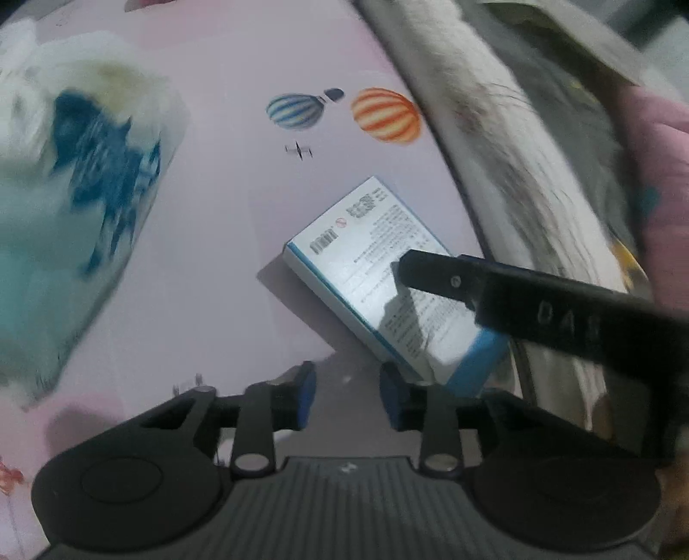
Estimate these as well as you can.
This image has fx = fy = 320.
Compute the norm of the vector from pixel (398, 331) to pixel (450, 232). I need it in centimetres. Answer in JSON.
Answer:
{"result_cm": 9.6}
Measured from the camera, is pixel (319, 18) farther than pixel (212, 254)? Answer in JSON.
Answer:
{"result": true}
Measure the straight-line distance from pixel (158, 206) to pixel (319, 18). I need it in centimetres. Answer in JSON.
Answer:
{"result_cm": 26.0}
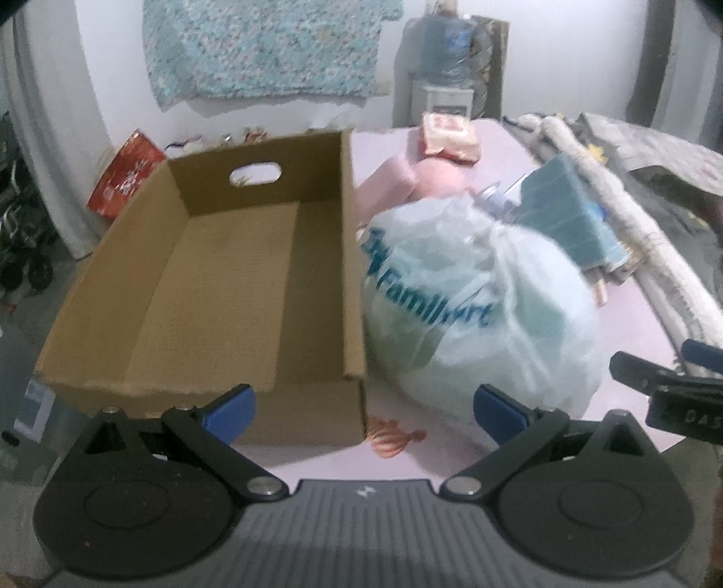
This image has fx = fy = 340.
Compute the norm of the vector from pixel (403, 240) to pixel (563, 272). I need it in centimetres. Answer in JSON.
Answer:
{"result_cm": 13.1}
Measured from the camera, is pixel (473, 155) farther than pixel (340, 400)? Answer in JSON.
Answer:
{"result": true}
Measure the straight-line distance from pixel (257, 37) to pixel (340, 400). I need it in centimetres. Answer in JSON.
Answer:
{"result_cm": 176.8}
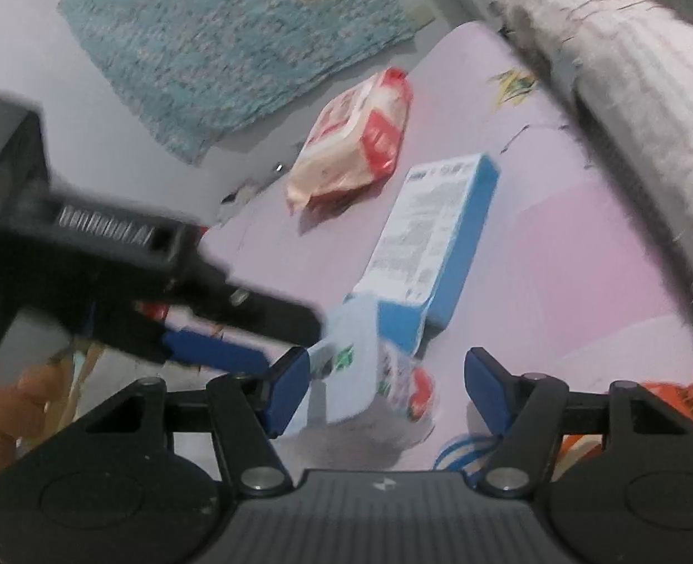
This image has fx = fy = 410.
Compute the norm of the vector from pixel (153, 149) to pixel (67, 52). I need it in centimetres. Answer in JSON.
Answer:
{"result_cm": 66.1}
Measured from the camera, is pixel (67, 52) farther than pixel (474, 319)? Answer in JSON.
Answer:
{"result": true}
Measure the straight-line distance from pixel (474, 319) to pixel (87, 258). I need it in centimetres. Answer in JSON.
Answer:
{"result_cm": 17.4}
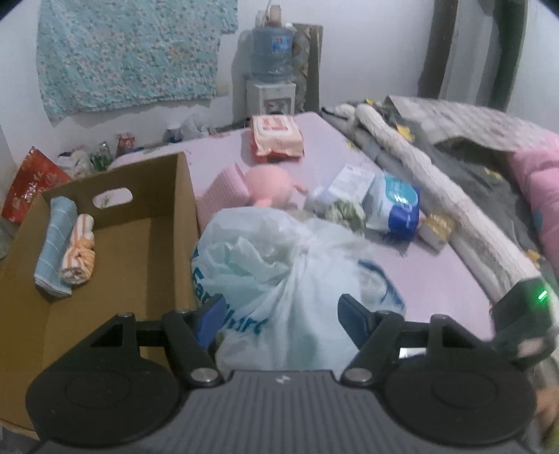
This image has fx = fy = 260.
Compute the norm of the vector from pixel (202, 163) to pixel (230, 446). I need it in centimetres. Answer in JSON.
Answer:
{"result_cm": 55.6}
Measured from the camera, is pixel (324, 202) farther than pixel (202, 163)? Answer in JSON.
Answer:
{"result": false}
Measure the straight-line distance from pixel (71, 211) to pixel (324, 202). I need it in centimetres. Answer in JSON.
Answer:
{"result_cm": 40.3}
